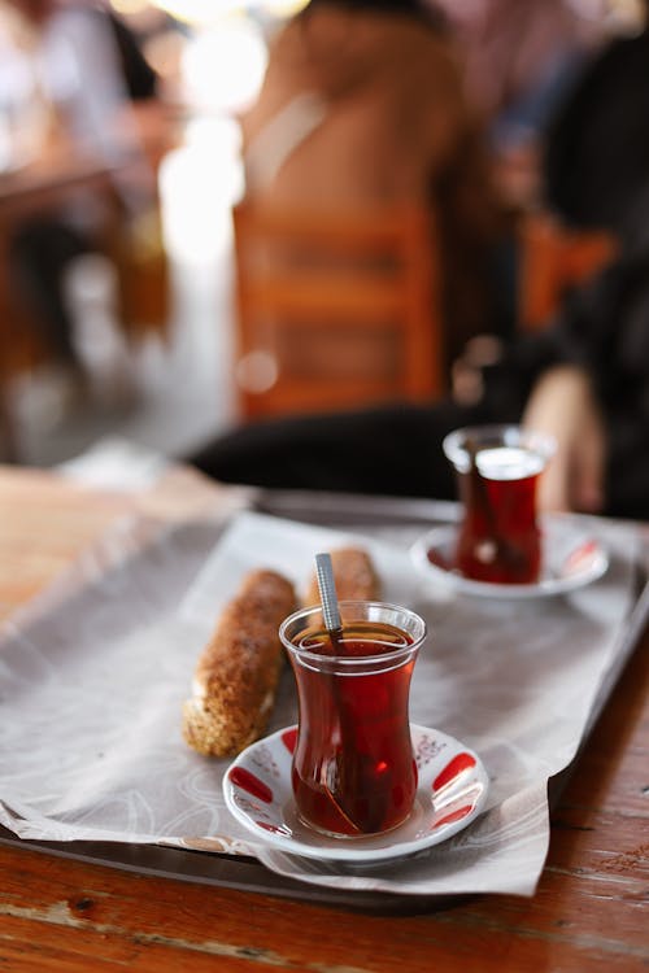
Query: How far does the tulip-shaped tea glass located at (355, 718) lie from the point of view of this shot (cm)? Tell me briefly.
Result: Maybe 68.5 cm.
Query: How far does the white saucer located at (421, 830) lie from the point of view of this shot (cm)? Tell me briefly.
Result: Maybe 67.3 cm.
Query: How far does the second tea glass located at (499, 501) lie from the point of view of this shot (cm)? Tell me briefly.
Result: Maybe 87.8 cm.
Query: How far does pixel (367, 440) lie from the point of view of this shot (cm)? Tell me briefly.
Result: Maybe 122.4 cm.
